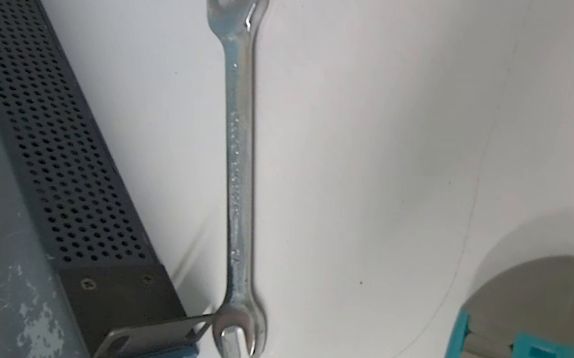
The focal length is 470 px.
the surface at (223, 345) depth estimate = 20.1 cm
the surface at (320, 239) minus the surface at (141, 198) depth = -8.6 cm
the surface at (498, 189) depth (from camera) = 12.6 cm
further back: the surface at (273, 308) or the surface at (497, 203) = the surface at (273, 308)
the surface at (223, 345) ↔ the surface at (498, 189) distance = 12.9 cm
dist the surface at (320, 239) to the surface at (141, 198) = 11.8 cm
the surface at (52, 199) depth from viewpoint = 24.2 cm
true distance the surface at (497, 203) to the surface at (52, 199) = 19.5 cm
